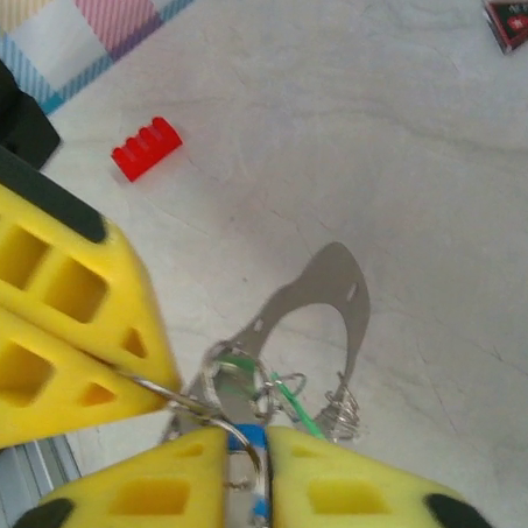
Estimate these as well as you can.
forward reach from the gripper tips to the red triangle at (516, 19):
0.351 m.
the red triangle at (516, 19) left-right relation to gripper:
Right.
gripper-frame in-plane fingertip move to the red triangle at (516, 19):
Right 0.219 m, up 0.097 m.
